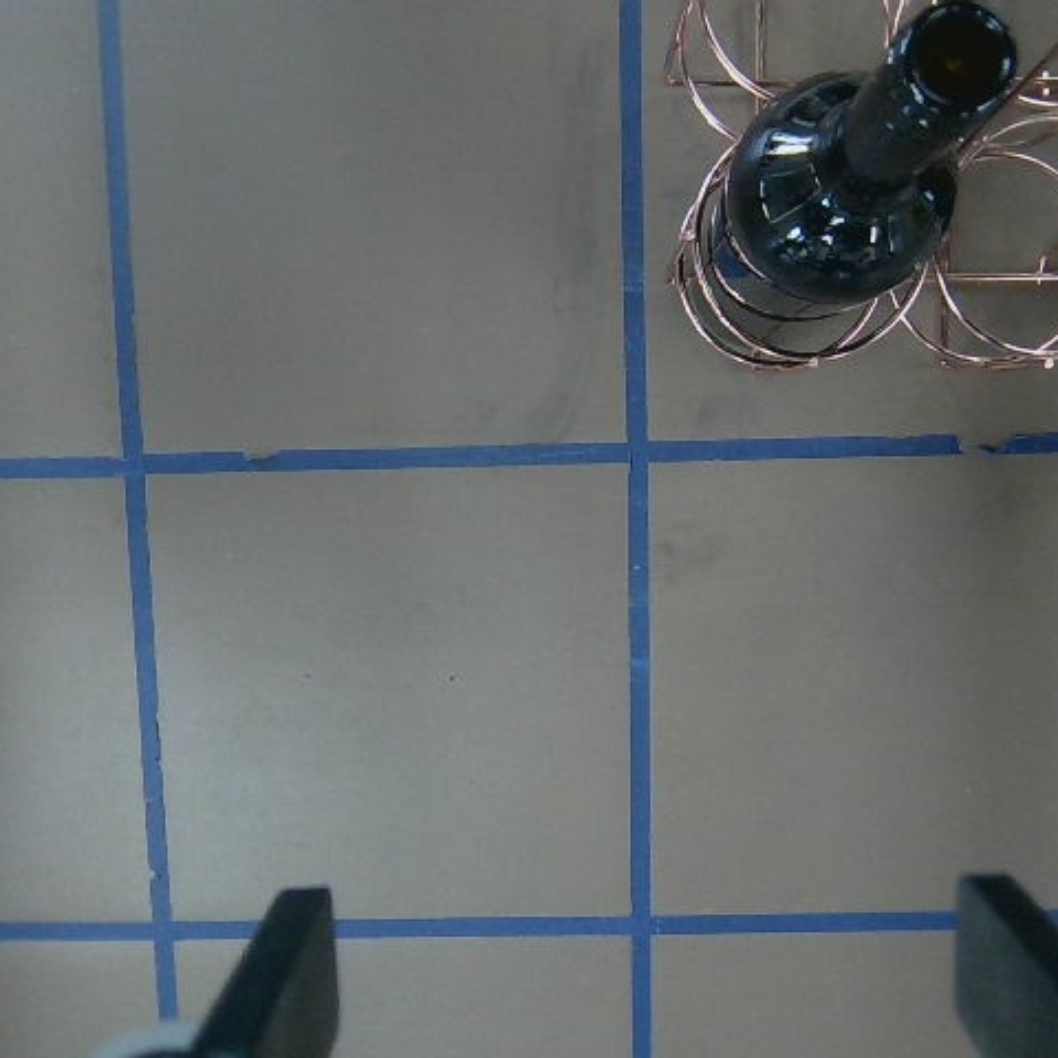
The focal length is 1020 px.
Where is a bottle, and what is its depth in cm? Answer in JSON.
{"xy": [834, 208], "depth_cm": 29.8}
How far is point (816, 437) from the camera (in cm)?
48.4
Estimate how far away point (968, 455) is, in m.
0.48
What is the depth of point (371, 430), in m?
0.49
